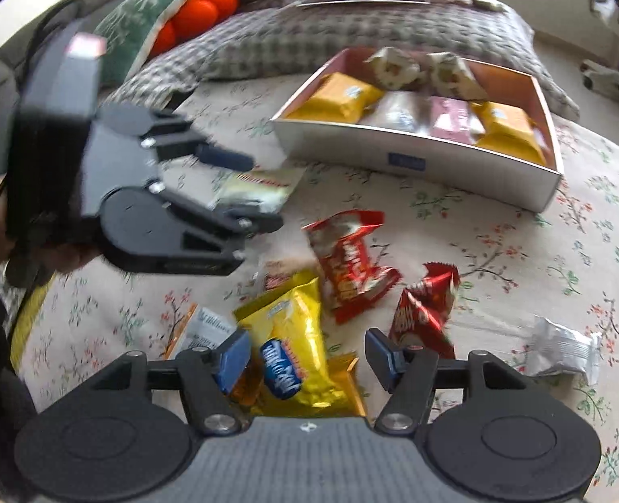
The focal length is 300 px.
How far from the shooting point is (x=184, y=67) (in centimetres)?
44.2

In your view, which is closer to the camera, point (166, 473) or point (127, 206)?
point (166, 473)

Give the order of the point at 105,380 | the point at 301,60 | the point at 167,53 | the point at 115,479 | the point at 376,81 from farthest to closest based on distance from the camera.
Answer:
1. the point at 167,53
2. the point at 301,60
3. the point at 376,81
4. the point at 105,380
5. the point at 115,479

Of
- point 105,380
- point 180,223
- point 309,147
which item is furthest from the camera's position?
point 309,147

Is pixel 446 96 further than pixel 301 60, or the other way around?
pixel 301 60

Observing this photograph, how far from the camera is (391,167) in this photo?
0.788 feet

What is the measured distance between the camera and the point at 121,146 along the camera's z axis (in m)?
0.142

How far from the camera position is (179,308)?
221mm

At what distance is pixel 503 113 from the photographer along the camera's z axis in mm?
202

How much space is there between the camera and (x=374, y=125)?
0.253m

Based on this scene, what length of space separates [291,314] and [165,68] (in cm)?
52.6

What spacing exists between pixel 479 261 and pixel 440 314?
67 millimetres

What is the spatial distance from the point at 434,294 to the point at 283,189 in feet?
0.495

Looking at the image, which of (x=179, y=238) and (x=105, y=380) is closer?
(x=105, y=380)

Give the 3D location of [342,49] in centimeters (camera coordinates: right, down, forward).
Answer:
(4.7, -28.4, 35.0)

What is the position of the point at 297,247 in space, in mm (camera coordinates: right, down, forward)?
(-9, -3, 231)

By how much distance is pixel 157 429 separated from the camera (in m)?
0.048

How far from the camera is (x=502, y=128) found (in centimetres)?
18.8

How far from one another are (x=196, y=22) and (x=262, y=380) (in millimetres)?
739

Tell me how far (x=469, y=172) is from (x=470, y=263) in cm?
7.2

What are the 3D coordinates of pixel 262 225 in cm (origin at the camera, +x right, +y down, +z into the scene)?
(-3.3, -1.8, 20.7)

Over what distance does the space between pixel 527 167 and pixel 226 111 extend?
37.2cm

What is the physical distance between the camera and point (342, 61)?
33.7cm
